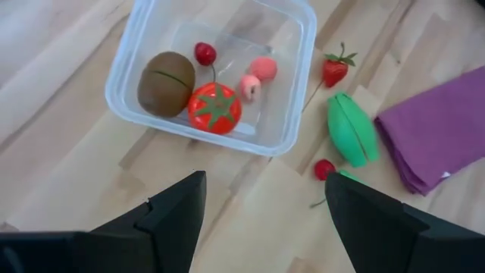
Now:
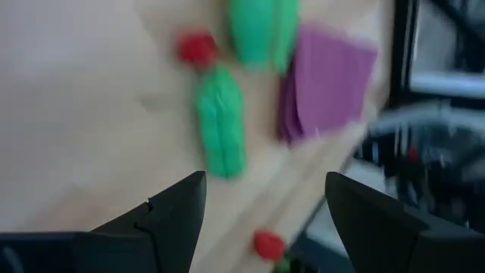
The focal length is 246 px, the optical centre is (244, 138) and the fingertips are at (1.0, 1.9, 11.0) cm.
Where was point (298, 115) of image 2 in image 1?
[414, 171]
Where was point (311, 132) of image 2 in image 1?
[432, 179]
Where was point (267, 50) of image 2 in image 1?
[363, 154]
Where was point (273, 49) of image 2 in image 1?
[366, 153]
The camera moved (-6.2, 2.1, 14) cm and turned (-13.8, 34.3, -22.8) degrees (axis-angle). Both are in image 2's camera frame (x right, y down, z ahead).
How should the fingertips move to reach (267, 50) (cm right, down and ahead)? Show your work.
In image 1: (363, 154)
Lens distortion: small
With the camera's turn undone = (363, 154) rotated by (13.8, -34.3, 22.8) degrees = (208, 108)
Shift in x = 208 - 267 = -59 px
Pixels from centre = 208 - 244 = -36 px
Depth = (focal length * move right - pixels from centre * move ahead) / shift = (246 * (-6.2) - (-36) * 14) / (-59) = (-1525.2 - (-504)) / (-59) = -1021.2 / (-59) = 17.3 cm
Right of the camera = (x - centre x) * depth / focal length = (267 - 244) * 17.3 / 246 = 1.6 cm
Down from the camera = (y - centre y) * depth / focal length = (50 - 138) * 17.3 / 246 = -6.2 cm
From the fingertips = (right, down, depth) - fingertips = (1.6, -6.2, 17.3) - (1.0, 1.9, 11.0) = (0.6, -8.1, 6.3) cm
Would closing now pinch that exact spot? no
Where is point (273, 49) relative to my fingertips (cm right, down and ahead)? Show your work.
In image 1: (366, 153)
Lens distortion: small
With the camera's turn undone = (366, 153) rotated by (13.8, -34.3, 22.8) degrees = (211, 108)
Shift in x = 211 - 273 = -62 px
Pixels from centre = 211 - 244 = -33 px
Depth = (focal length * move right - pixels from centre * move ahead) / shift = (246 * (-6.2) - (-33) * 14) / (-62) = (-1525.2 - (-462)) / (-62) = -1063.2 / (-62) = 17.1 cm
Right of the camera = (x - centre x) * depth / focal length = (273 - 244) * 17.1 / 246 = 2.0 cm
Down from the camera = (y - centre y) * depth / focal length = (49 - 138) * 17.1 / 246 = -6.2 cm
From the fingertips = (right, down, depth) - fingertips = (2.0, -6.2, 17.1) - (1.0, 1.9, 11.0) = (1.0, -8.1, 6.1) cm
Would closing now pinch that exact spot? no
